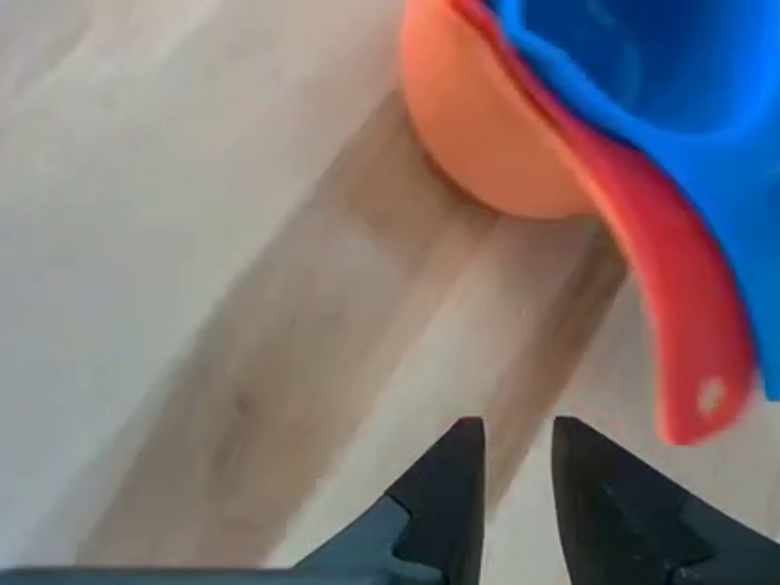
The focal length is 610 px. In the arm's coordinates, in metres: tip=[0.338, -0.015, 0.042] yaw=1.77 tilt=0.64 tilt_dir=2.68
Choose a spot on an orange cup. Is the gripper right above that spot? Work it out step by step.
Orange cup: pixel (517, 150)
Going straight down, the gripper lands at: (424, 442)
Offset right in the image ~ 0.007 m
Offset up in the image ~ 0.064 m
Image right, in the arm's axes = (cos(yaw), sin(yaw)) = (cos(1.77), sin(1.77)) = (-0.198, 0.980)
Image up, in the arm's axes = (-sin(yaw), cos(yaw)) = (-0.980, -0.198)
Move = offset right * image right + offset up * image up = 0.007 * (-0.198, 0.980) + 0.064 * (-0.980, -0.198) = (-0.064, -0.006) m
Target = tip + move = (0.338, -0.015) + (-0.064, -0.006) = (0.274, -0.021) m
Length of the move = sqrt((-0.064)**2 + (-0.006)**2) = 0.064 m
Lined up (within 0.02 m)? 0.064 >= 0.02, so no
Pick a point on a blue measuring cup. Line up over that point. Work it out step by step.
Blue measuring cup: pixel (666, 68)
Going straight down, the gripper lands at: (424, 442)
Offset right in the image ~ 0.052 m
Offset up in the image ~ 0.096 m
Image right, in the arm's axes = (cos(yaw), sin(yaw)) = (cos(1.77), sin(1.77)) = (-0.198, 0.980)
Image up, in the arm's axes = (-sin(yaw), cos(yaw)) = (-0.980, -0.198)
Move = offset right * image right + offset up * image up = 0.052 * (-0.198, 0.980) + 0.096 * (-0.980, -0.198) = (-0.104, 0.032) m
Target = tip + move = (0.338, -0.015) + (-0.104, 0.032) = (0.234, 0.017) m
Length of the move = sqrt((-0.104)**2 + 0.032**2) = 0.109 m
Lined up before the move (within 0.02 m)? 0.109 >= 0.02, so no
